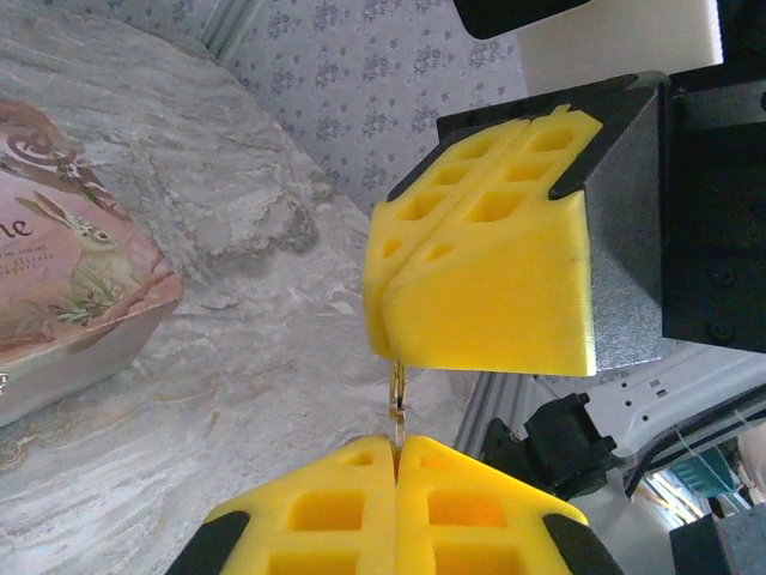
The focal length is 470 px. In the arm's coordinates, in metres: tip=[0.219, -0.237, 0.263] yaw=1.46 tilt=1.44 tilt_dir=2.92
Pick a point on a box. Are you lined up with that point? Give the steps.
Box: pixel (84, 282)
Spot straight below the gripper: below the image
Gap right in the image ~ -0.096 m
Gap up in the image ~ 0.157 m
Image right, in the arm's axes = (cos(yaw), sin(yaw)) = (cos(1.46), sin(1.46)) = (0.111, 0.994)
Image up, in the arm's axes = (-sin(yaw), cos(yaw)) = (-0.994, 0.111)
Move = gap right * image right + gap up * image up = -0.096 * (0.111, 0.994) + 0.157 * (-0.994, 0.111) = (-0.167, -0.078) m
Target = tip + move = (0.219, -0.237) + (-0.167, -0.078) = (0.052, -0.315) m
Distance to move = sqrt((-0.167)**2 + (-0.078)**2) = 0.184 m
Lined up (within 0.02 m)? 0.184 >= 0.02, so no
